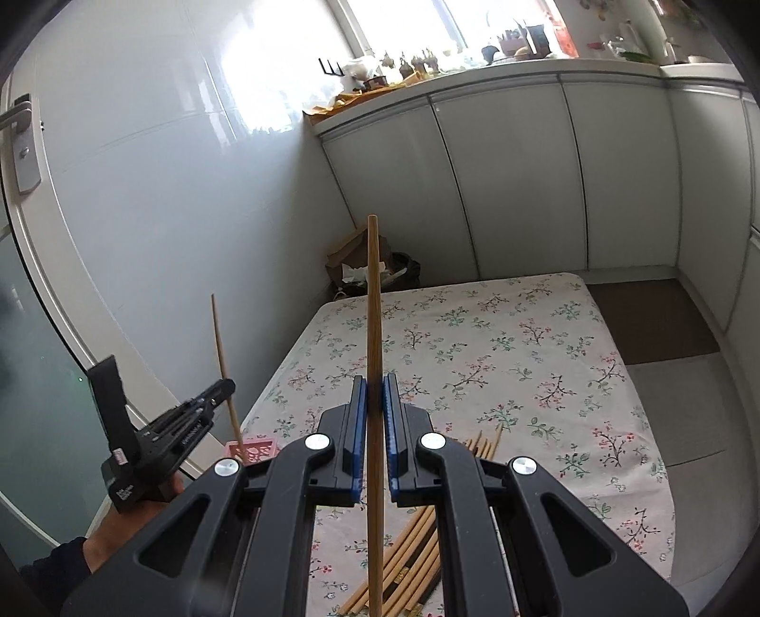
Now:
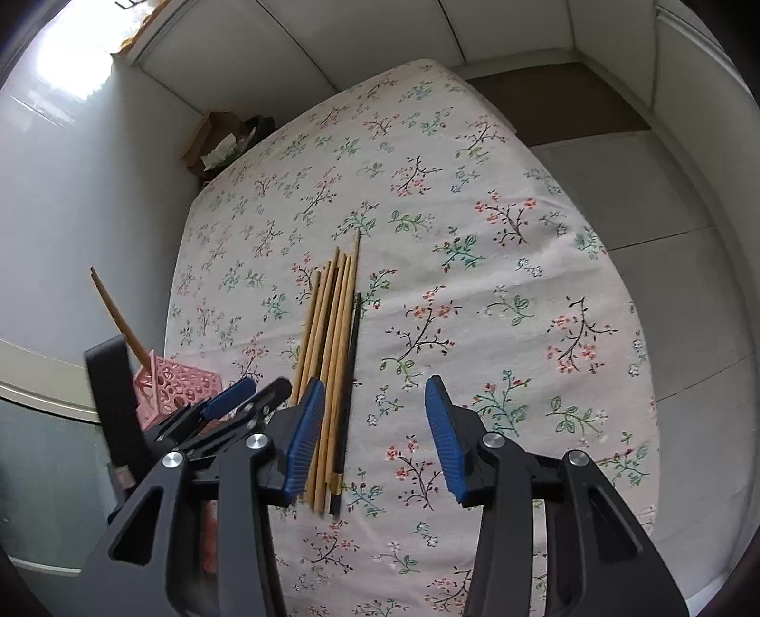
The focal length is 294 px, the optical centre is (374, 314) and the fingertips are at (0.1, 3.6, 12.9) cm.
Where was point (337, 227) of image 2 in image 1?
[484, 413]
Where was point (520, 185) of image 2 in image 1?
[627, 421]
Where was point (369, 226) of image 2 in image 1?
[511, 423]
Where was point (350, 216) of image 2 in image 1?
[497, 408]
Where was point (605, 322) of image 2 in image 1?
[654, 526]
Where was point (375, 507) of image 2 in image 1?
out of view
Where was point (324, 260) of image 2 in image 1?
[465, 436]
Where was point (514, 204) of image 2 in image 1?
[619, 436]
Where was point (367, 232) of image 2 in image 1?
[508, 427]
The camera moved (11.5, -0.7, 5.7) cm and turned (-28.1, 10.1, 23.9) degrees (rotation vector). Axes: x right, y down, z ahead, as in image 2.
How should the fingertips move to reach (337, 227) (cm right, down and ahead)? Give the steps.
In image 1: (484, 413)
Lens distortion: too large to triangulate
Depth ≈ 29.8 cm
Right of the camera ≈ -3.9 cm
Down from the camera ≈ -9.3 cm
Offset = (right, down, depth) - fingertips = (-3.9, -9.3, 29.8) - (0.1, 3.6, 12.9) = (-4.0, -12.9, 16.9) cm
Is that point where the fingertips would close? no
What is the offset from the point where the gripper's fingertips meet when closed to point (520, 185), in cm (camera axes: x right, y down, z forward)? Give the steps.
In image 1: (627, 421)
Lens distortion: too large to triangulate
Depth ≈ 21.4 cm
Right of the camera ≈ 12.7 cm
Down from the camera ≈ -11.3 cm
Offset = (right, down, depth) - fingertips = (12.7, -11.3, 21.4) - (0.1, 3.6, 12.9) = (12.6, -14.9, 8.5) cm
Is that point where the fingertips would close? no
